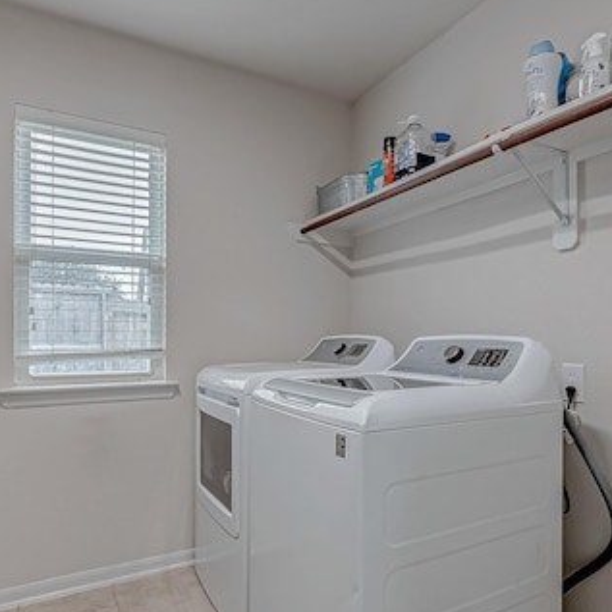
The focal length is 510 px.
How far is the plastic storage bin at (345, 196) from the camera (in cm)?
250.8
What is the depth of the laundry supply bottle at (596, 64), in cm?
142.4
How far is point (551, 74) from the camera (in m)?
1.521
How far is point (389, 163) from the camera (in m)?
2.121
